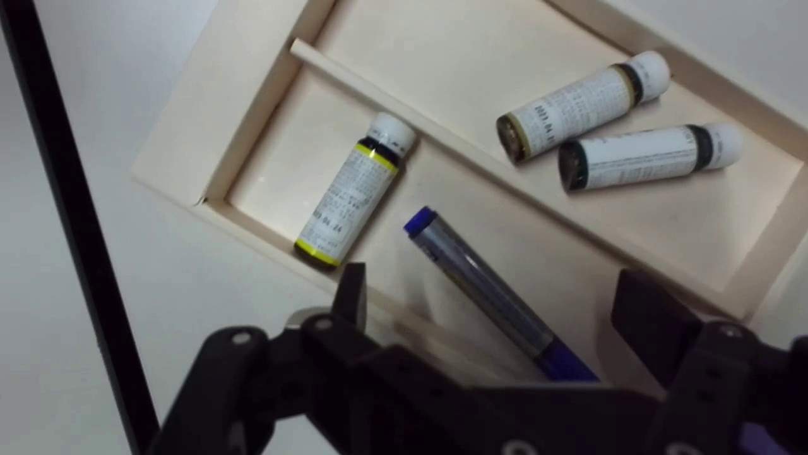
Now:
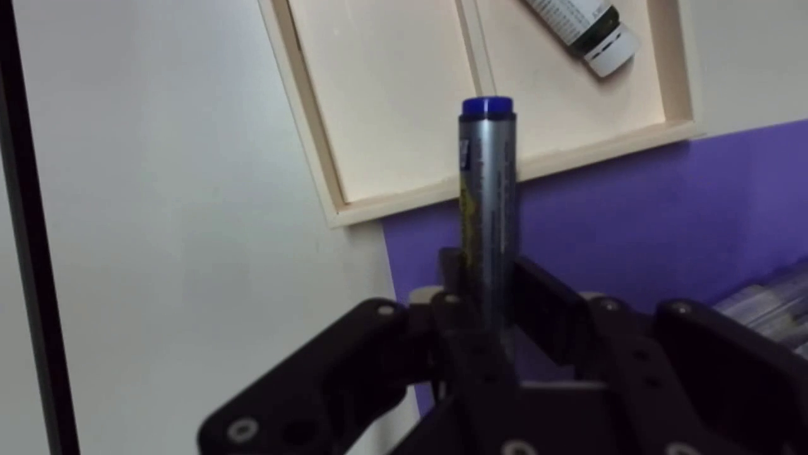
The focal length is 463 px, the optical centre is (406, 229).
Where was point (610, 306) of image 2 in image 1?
on the gripper
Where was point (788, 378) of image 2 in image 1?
on the gripper
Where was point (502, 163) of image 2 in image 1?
moved
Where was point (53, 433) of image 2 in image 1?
out of view
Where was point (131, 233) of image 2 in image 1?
out of view
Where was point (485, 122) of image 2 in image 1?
moved
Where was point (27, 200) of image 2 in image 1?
out of view
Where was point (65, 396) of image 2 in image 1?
out of view
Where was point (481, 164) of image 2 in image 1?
moved
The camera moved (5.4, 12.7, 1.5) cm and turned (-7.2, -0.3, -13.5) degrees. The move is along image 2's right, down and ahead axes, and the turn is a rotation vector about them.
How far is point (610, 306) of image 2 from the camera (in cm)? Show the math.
In image 1: it moves with the camera, so can't triangulate
Depth: about 12.3 cm
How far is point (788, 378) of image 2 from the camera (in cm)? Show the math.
In image 1: it moves with the camera, so can't triangulate
Depth: about 9.7 cm
